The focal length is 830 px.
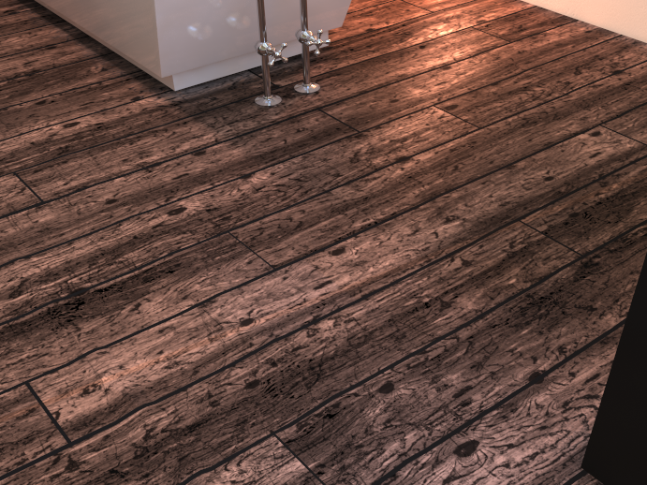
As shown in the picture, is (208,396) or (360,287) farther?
(360,287)

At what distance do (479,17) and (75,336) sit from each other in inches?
87.0

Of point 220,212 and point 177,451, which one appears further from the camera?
point 220,212

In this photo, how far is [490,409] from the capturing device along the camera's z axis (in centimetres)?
160

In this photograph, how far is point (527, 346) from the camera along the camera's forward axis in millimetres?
1731

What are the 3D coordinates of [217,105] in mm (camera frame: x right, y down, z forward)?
(-341, -443, 2695)

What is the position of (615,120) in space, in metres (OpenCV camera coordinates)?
(0.91, -0.38, 2.56)

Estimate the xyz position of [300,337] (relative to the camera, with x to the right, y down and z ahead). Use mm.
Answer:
(-49, 203, 1774)

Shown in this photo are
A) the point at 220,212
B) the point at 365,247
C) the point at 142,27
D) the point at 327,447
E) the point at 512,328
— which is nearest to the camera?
the point at 327,447

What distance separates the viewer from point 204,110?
8.73 feet

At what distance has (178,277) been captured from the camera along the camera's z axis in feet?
6.40

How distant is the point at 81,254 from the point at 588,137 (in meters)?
1.49

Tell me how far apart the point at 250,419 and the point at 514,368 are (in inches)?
21.4

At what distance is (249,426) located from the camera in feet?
5.19

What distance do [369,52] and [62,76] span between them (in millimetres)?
1084

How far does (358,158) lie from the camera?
7.84 ft

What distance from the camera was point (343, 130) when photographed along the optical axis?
2.54 metres

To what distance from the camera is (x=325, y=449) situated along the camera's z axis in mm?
1531

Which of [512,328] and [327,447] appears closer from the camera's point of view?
[327,447]

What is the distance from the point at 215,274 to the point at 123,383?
38 centimetres

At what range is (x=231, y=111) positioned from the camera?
104 inches

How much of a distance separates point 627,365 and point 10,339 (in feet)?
4.11

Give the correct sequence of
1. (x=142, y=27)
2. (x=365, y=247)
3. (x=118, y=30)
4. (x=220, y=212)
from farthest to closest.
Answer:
(x=118, y=30) > (x=142, y=27) > (x=220, y=212) > (x=365, y=247)
